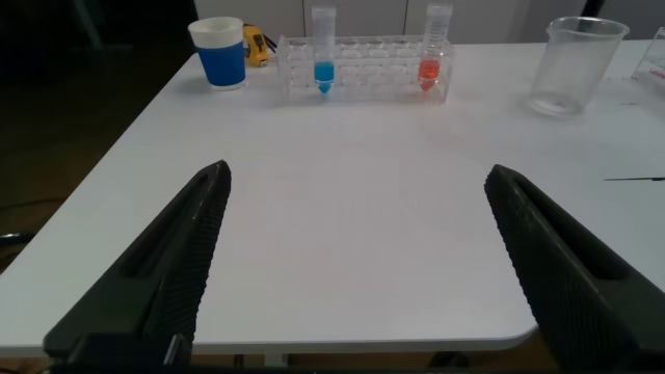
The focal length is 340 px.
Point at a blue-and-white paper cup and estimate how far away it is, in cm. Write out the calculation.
Position in the image: (215, 31)
Endpoints: (199, 54), (243, 52)
Size in the image = √((243 − 199)² + (54 − 52)²) = 44 px
Real size ≈ 6.4 cm
Distance = focal length × real size / size in the image = 340 × 6.4 / 44 = 49.5 cm
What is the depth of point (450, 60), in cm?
44.8
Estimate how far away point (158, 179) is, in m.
0.362
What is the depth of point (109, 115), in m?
2.045
